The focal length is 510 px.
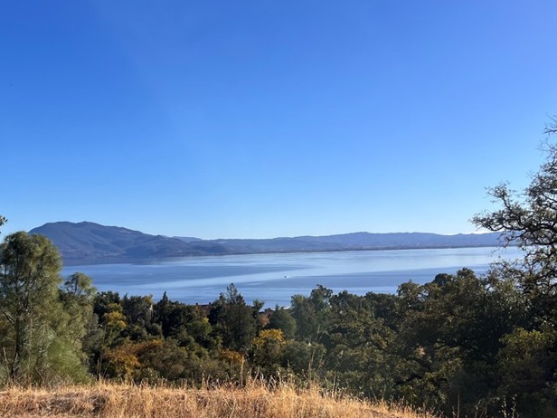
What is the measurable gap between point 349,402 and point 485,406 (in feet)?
18.0

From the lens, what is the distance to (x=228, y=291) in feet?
148

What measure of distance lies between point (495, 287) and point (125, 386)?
10.8m

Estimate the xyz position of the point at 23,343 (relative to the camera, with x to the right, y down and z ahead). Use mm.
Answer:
(-8042, 4257, 16066)

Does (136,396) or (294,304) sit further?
(294,304)

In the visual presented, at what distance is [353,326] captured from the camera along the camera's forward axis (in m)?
22.9

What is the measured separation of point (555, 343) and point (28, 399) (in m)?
10.5

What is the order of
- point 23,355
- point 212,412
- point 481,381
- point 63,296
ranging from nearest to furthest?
point 212,412, point 481,381, point 23,355, point 63,296

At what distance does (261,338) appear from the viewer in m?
35.6

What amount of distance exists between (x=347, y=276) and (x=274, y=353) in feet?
158

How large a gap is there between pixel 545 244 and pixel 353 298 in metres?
24.8

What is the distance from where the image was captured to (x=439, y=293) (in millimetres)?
15607

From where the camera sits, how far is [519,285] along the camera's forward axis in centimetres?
1352

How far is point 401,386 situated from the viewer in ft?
45.2

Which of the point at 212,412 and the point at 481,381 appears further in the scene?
the point at 481,381

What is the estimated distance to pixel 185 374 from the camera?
87.7 ft

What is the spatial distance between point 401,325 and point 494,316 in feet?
11.3

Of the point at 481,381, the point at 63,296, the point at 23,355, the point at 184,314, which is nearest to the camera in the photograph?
the point at 481,381

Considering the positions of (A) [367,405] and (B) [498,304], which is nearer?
(A) [367,405]

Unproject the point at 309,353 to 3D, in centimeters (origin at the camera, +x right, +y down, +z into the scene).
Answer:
(145, 670, 2334)

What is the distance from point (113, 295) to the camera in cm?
4993

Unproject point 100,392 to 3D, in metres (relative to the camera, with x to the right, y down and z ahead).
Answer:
(-2.17, 2.25, 6.19)

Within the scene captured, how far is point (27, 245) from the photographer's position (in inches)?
694
